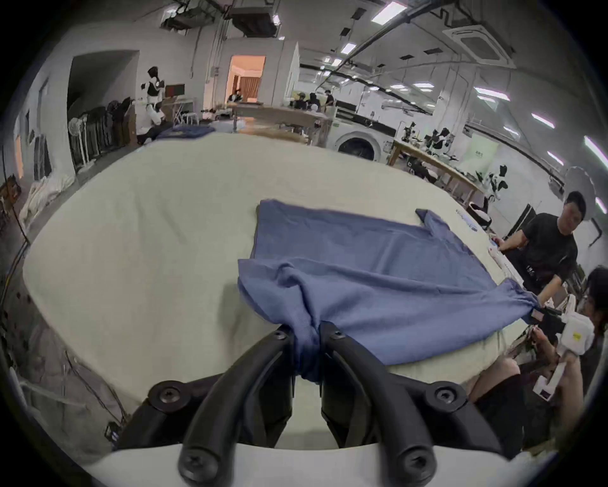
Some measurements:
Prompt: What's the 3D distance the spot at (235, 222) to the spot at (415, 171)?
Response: Roughly 473.0 centimetres in a straight line.

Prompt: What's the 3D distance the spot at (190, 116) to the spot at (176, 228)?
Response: Roughly 424.4 centimetres in a straight line.

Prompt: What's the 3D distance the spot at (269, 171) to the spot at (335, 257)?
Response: Roughly 35.9 centimetres in a straight line.

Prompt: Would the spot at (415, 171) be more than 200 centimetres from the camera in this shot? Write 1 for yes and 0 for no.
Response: 1

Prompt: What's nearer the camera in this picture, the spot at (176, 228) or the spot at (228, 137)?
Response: Closer: the spot at (176, 228)

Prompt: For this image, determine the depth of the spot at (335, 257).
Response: About 29.8 centimetres.

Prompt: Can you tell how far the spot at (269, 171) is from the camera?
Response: Its depth is about 51.1 centimetres.

